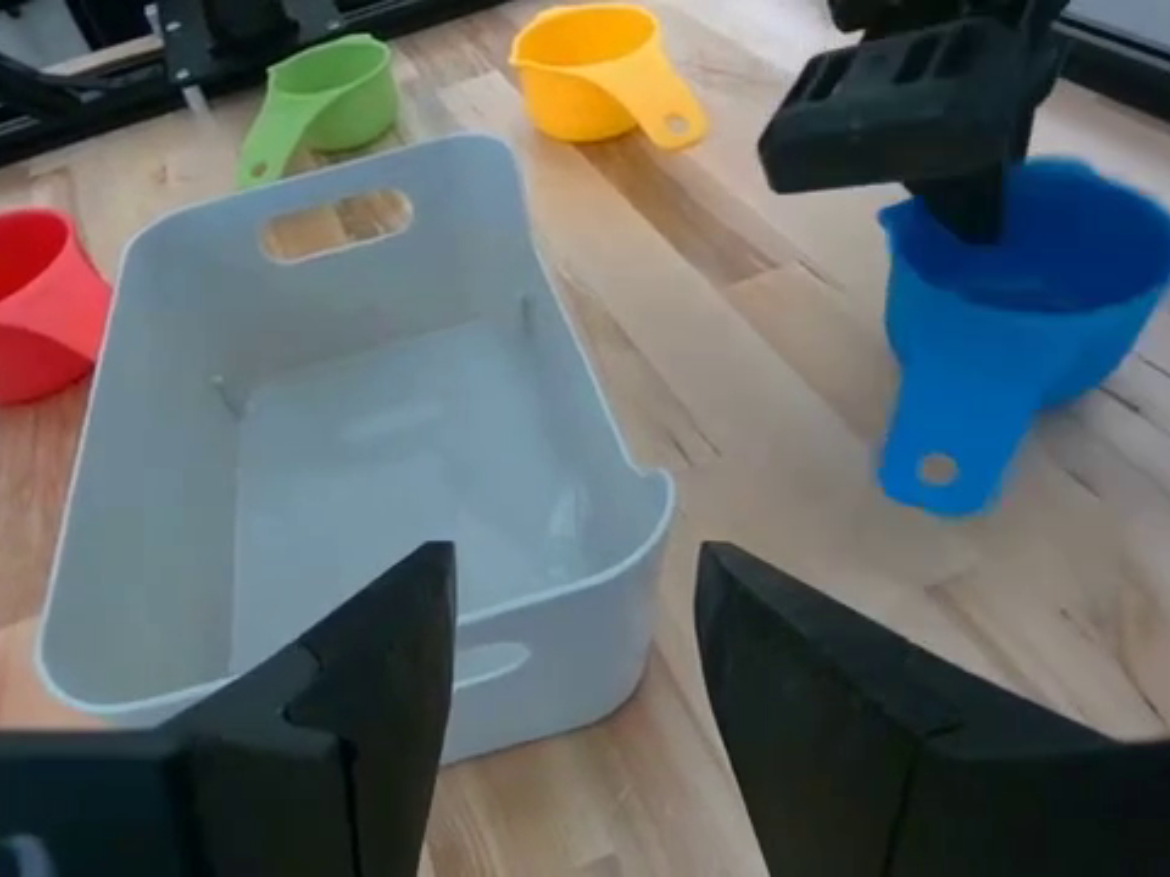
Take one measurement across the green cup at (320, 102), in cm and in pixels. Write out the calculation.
Real size ≈ 8.8 cm
Edges: (248, 130), (392, 76)
Size in the image = sqrt((392 - 248)^2 + (130 - 76)^2) = 154 px
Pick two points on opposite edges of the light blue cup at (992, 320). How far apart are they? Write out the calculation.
Real size ≈ 8.5 cm
Edges: (881, 218), (1075, 396)
Size in the image = sqrt((1075 - 881)^2 + (396 - 218)^2) = 263 px
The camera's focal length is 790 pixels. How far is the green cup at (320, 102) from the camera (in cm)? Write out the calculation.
Depth = focal length * real size / size in the image = 790 * 8.8 / 154 = 45.1 cm
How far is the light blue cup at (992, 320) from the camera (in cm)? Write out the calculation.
Depth = focal length * real size / size in the image = 790 * 8.5 / 263 = 25.5 cm
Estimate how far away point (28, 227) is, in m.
0.366
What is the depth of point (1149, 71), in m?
0.364
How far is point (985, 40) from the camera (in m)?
0.183
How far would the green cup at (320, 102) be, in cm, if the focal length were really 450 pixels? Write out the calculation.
Depth = focal length * real size / size in the image = 450 * 8.8 / 154 = 25.7 cm
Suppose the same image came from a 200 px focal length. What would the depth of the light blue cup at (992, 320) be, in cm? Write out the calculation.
Depth = focal length * real size / size in the image = 200 * 8.5 / 263 = 6.5 cm
